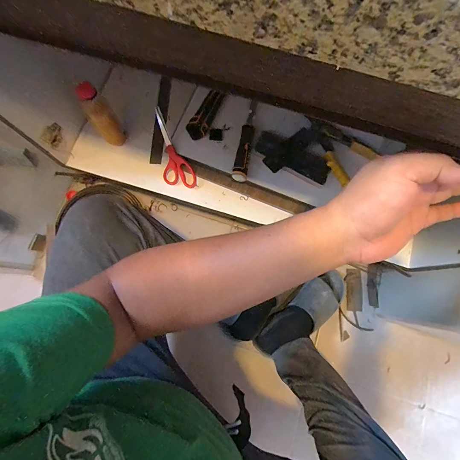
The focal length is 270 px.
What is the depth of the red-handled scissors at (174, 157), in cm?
63.0
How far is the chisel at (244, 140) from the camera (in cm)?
60.4
